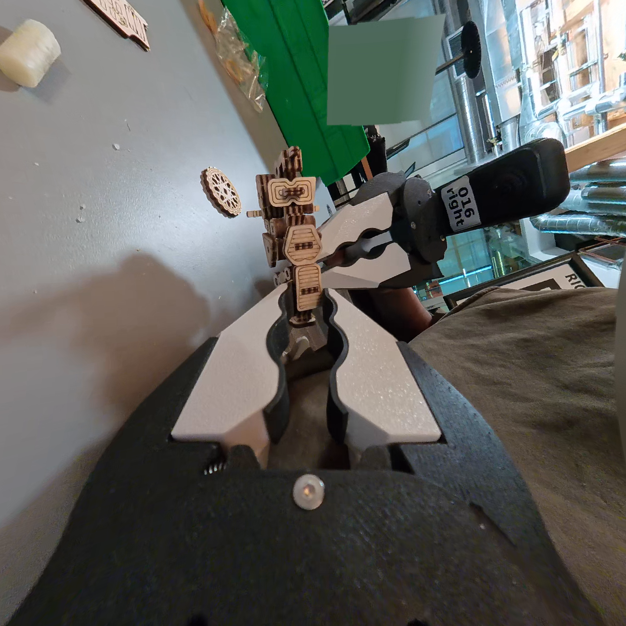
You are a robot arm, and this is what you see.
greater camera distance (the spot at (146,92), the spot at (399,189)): the spot at (399,189)
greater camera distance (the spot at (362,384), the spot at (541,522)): the spot at (362,384)
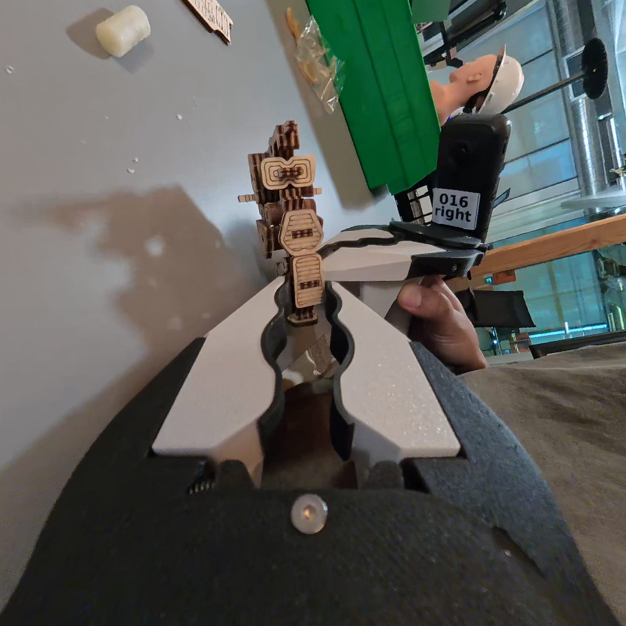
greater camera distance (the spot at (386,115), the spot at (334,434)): the spot at (386,115)
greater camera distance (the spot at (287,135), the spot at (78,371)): the spot at (287,135)
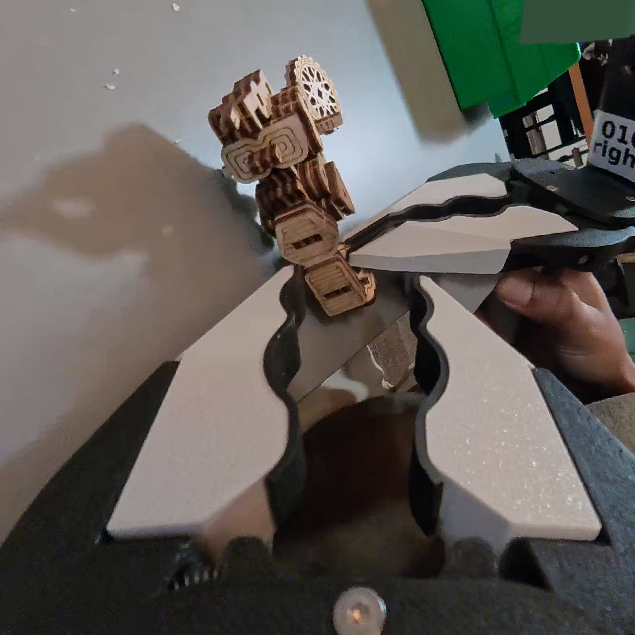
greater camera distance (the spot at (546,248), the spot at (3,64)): the spot at (546,248)
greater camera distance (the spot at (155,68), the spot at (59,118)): the spot at (155,68)
